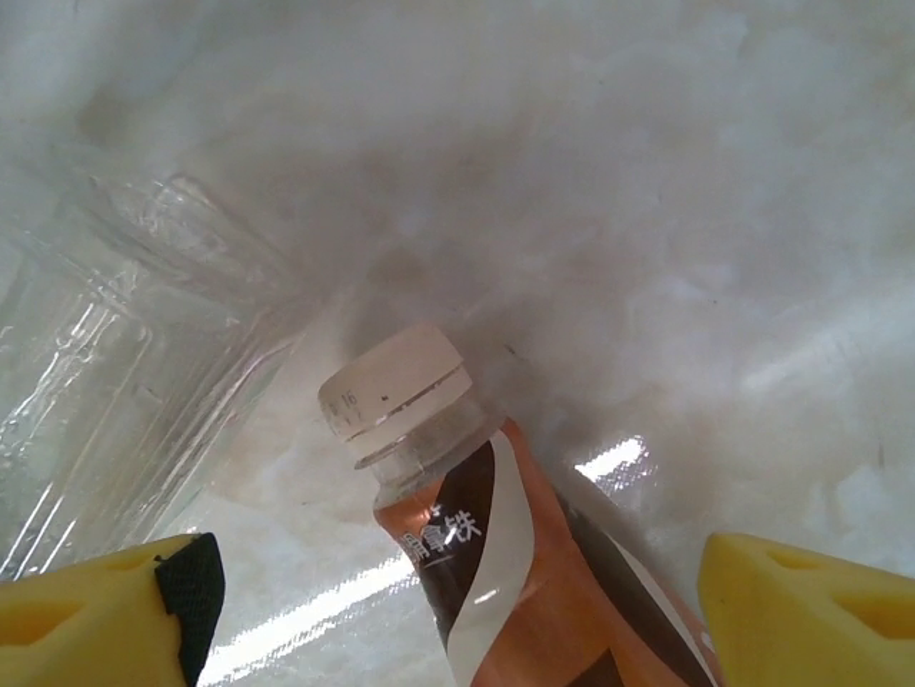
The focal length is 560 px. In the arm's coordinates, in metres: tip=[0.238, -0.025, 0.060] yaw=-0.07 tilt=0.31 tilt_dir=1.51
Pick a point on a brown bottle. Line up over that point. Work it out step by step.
Brown bottle: at (529, 573)
Where the gripper would land: (461, 517)
Offset right in the image ≈ 0.014 m
Offset up in the image ≈ -0.010 m
Image right, in the arm's axes = (cos(yaw), sin(yaw)) = (cos(-0.07), sin(-0.07)) = (0.998, -0.070)
Image up, in the arm's axes = (-sin(yaw), cos(yaw)) = (0.070, 0.998)
Move = offset right × image right + offset up × image up = 0.014 × (0.998, -0.070) + (-0.010) × (0.070, 0.998) = (0.013, -0.011) m
Goal = tip + move = (0.238, -0.025) + (0.013, -0.011) = (0.251, -0.036) m
Length of the move = √(0.013² + (-0.011)²) = 0.017 m
Lined up before the move (within 0.02 m)? 0.017 < 0.02, so yes
